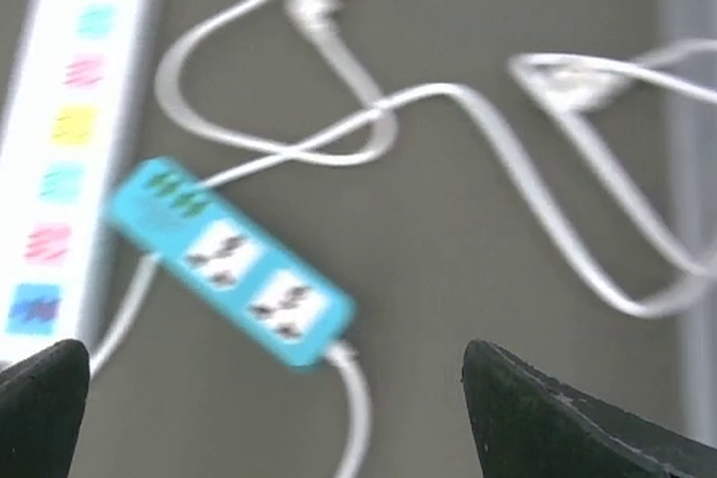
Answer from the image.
Euclidean distance to the strip seen at (x=61, y=135) from fingertips: 12.7 in
